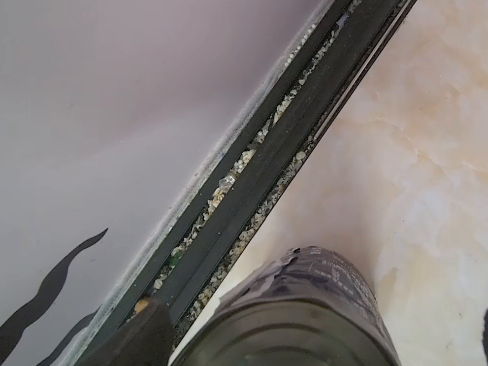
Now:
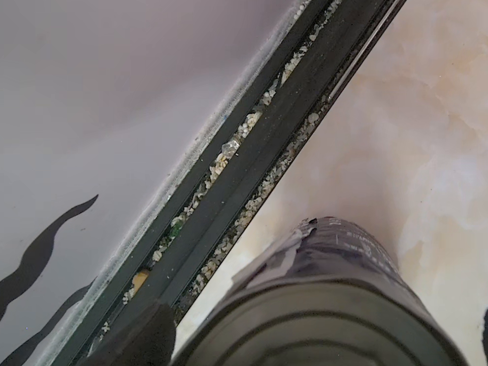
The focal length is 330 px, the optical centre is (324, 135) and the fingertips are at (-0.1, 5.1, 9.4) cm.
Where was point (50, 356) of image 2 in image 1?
out of view
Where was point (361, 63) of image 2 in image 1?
[342, 107]
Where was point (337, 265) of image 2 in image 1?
[303, 288]
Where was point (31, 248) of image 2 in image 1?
[47, 278]
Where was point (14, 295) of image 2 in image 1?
[29, 322]
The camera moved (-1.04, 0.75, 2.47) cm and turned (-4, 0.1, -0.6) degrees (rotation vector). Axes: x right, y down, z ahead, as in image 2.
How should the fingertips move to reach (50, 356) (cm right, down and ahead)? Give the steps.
Same point in image 1: out of view, so can't triangulate
Depth by eye ≈ 22.1 cm
Right of the camera ≈ -18.4 cm
Down from the camera ≈ 13.9 cm
Offset = (right, down, depth) − fingertips = (-18.4, 13.9, 22.1) − (-0.1, 5.1, 9.4) = (-18.3, 8.8, 12.7) cm
Between the fingers? no
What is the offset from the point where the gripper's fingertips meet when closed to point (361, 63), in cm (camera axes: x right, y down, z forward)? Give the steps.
Same point in image 1: (342, 107)
Lens distortion: small, but non-square pixels can throw off triangulation
Depth by eye ≈ 18.6 cm
Right of the camera ≈ 2.1 cm
Down from the camera ≈ -3.8 cm
Offset = (right, down, depth) − fingertips = (2.1, -3.8, 18.6) − (-0.1, 5.1, 9.4) = (2.2, -8.9, 9.2) cm
Between the fingers? no
